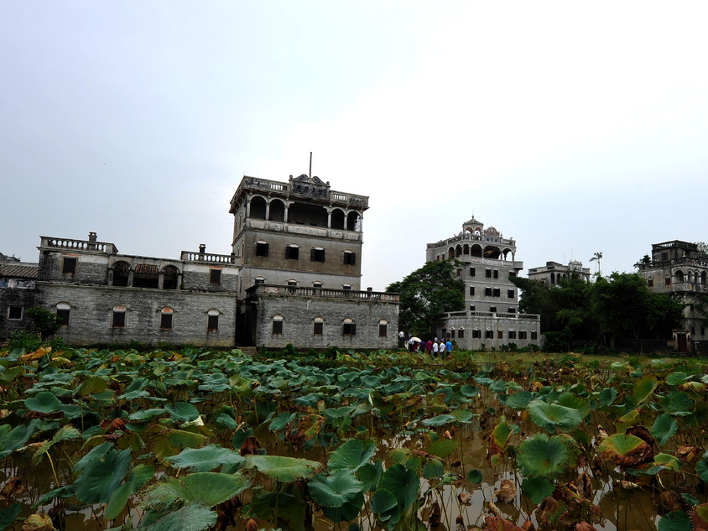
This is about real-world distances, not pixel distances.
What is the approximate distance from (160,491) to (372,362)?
1286cm

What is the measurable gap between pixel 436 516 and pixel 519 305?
46.8 metres

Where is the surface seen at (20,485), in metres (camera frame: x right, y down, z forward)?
(-2.60, 1.72, 3.85)

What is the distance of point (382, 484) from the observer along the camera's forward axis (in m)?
3.12

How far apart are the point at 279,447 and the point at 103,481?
3332mm

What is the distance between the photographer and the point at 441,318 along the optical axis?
4107 centimetres

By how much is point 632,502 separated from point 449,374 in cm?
572

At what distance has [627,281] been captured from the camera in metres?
35.7

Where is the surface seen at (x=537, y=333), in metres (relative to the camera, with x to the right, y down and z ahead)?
(16.28, 6.04, 41.84)

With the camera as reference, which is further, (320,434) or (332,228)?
(332,228)

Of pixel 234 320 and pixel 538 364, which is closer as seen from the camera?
pixel 538 364

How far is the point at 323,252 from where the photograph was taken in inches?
1277

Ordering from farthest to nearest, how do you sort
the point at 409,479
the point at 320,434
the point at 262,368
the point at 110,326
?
1. the point at 110,326
2. the point at 262,368
3. the point at 320,434
4. the point at 409,479

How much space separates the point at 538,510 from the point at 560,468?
0.61 m

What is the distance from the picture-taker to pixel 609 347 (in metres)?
37.5

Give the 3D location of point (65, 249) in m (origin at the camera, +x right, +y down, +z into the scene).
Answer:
(-15.32, -0.84, 26.04)

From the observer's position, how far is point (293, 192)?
32.3 m

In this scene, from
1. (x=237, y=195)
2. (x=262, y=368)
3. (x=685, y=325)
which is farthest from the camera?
(x=685, y=325)

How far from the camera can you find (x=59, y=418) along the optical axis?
17.8 ft

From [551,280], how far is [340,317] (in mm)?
35073

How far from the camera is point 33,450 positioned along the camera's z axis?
4.31 meters

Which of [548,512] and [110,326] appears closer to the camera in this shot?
[548,512]

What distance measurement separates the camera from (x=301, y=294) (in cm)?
2874
